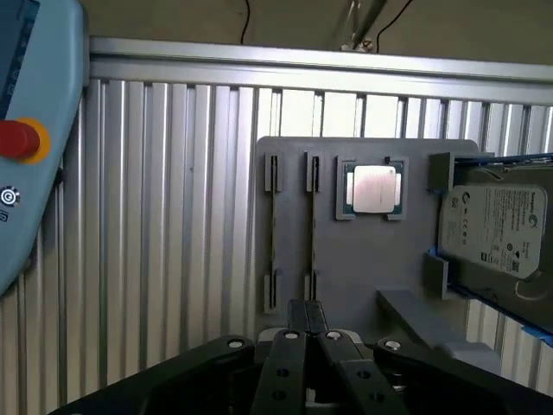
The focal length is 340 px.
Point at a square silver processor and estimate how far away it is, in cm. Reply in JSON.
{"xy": [375, 194], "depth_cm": 30.5}
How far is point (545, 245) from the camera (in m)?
0.198
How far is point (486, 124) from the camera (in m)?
0.325
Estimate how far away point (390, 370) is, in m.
0.099
